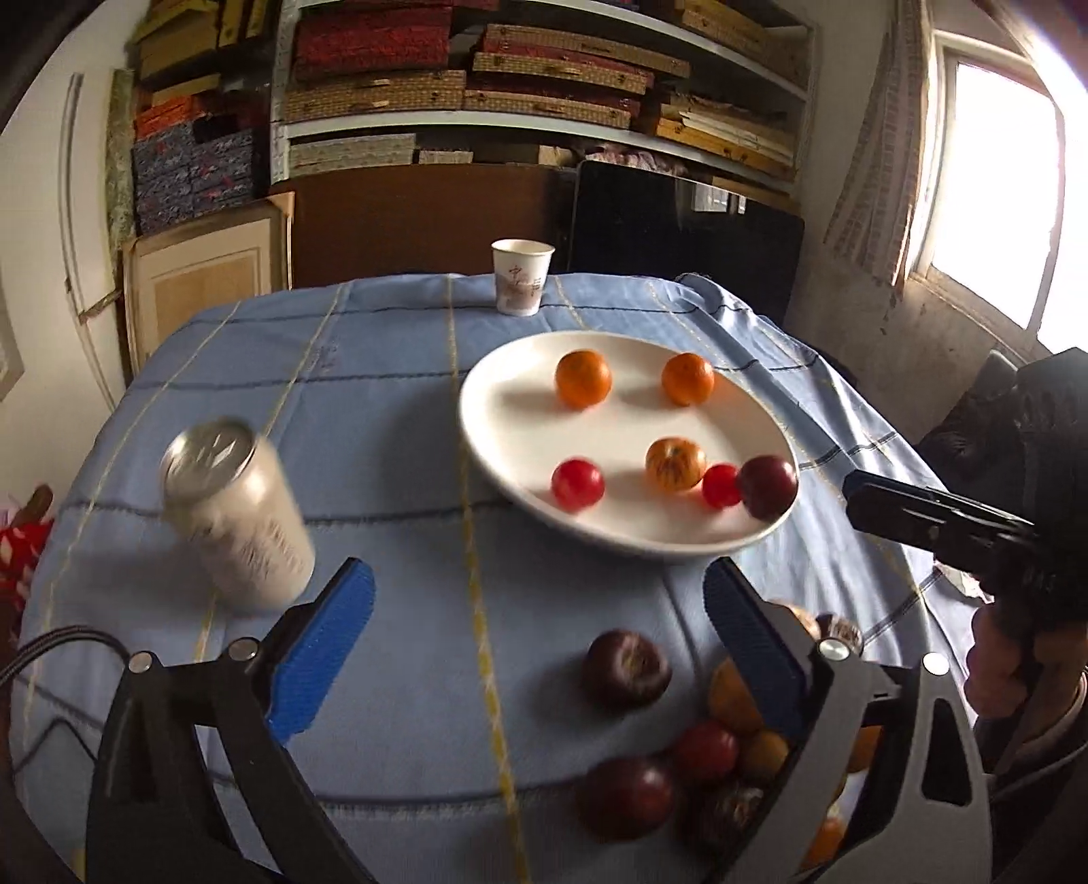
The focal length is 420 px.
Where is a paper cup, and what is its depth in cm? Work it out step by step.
Location: (522, 276)
Endpoints: (494, 277), (546, 277)
Apparent size = 546 - 494 = 52 px
Real size ~ 6.1 cm
Depth = focal length * real size / apparent size = 420 * 6.1 / 52 = 49.3 cm
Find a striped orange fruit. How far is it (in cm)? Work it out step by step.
Location: (674, 464)
Endpoints: (644, 465), (706, 465)
Apparent size = 706 - 644 = 62 px
Real size ~ 4.1 cm
Depth = focal length * real size / apparent size = 420 * 4.1 / 62 = 27.8 cm
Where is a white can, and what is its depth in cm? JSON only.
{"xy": [237, 517], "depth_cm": 13.9}
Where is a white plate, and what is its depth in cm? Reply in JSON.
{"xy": [497, 434], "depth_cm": 29.0}
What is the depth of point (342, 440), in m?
0.290
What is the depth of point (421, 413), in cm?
32.5
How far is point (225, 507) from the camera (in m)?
0.135
